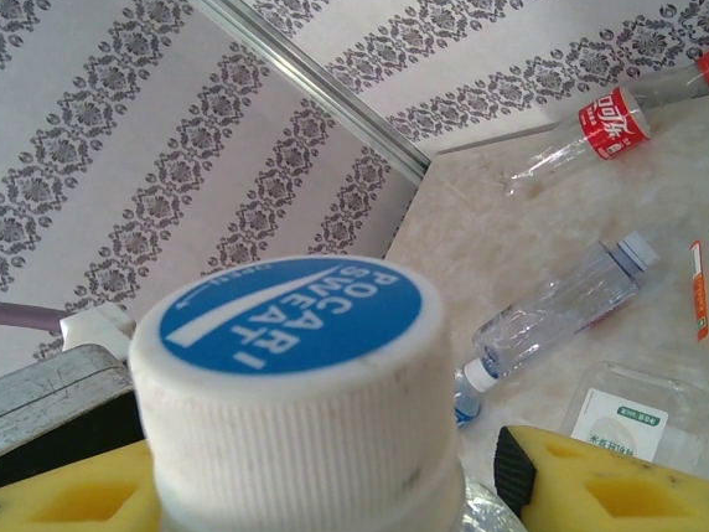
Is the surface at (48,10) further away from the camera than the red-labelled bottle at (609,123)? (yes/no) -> yes
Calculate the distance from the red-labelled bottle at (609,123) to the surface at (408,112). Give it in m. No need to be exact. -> 0.35
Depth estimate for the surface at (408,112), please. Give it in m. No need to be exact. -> 0.78
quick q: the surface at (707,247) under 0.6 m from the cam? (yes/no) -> yes
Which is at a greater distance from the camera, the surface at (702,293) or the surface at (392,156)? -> surface at (392,156)
